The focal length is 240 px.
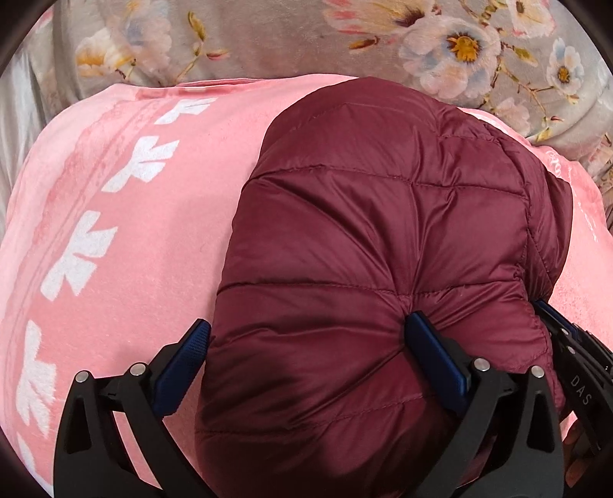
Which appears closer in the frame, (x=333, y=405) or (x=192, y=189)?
(x=333, y=405)

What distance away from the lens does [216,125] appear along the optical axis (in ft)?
0.880

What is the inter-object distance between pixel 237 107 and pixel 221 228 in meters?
0.226

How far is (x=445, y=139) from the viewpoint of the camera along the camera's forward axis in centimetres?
11.7

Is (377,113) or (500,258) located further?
(377,113)

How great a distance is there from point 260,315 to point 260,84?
16.41 inches

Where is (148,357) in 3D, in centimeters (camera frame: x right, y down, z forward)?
(-10.0, 6.8, 11.3)

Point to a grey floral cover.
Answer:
[268, 38]

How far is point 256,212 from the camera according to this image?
107mm

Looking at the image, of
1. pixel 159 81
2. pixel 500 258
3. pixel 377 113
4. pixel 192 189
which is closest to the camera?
pixel 500 258

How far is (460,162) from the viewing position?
108mm

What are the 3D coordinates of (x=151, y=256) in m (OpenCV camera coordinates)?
(-0.126, 0.005, 0.162)

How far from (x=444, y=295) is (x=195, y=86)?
0.506 meters

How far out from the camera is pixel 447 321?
0.096 metres

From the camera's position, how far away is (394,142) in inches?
4.30

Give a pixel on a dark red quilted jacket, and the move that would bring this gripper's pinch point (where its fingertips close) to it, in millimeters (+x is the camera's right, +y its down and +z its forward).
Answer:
[364, 230], offset (25, -43, -31)

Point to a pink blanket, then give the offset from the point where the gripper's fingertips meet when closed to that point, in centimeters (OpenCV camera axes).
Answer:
(115, 230), offset (-18.9, -5.4, 4.5)

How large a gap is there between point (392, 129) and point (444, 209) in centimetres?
5.3

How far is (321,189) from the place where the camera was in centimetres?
10.1

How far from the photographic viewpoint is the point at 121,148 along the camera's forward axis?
0.246 m
